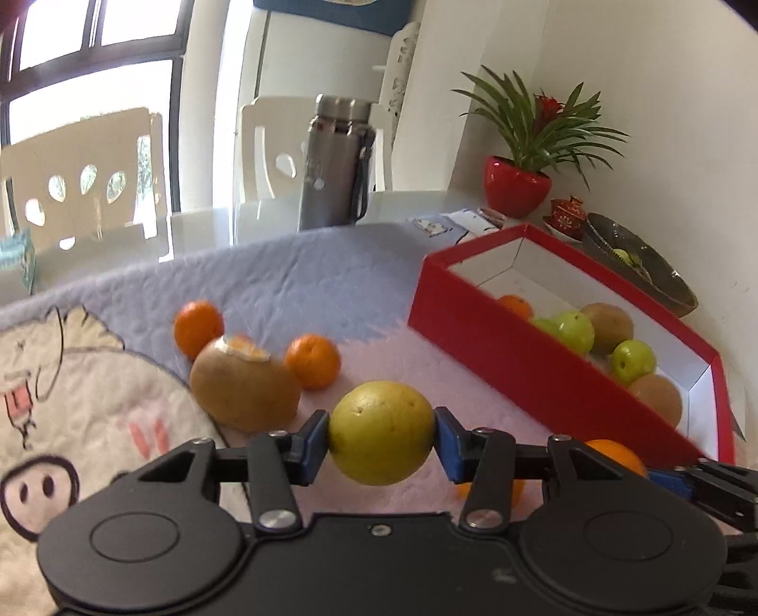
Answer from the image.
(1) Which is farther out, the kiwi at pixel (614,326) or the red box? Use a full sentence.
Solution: Of the kiwi at pixel (614,326) and the red box, the more remote from the camera is the kiwi.
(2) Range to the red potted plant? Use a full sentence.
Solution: From the viewpoint of this photo, the red potted plant is 56.2 centimetres away.
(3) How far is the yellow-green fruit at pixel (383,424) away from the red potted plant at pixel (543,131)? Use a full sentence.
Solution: The distance of the yellow-green fruit at pixel (383,424) from the red potted plant at pixel (543,131) is about 69.5 centimetres.
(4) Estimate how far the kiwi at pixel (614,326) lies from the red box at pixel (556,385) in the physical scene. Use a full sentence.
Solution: As the crow flies, the red box at pixel (556,385) to the kiwi at pixel (614,326) is 14.1 centimetres.
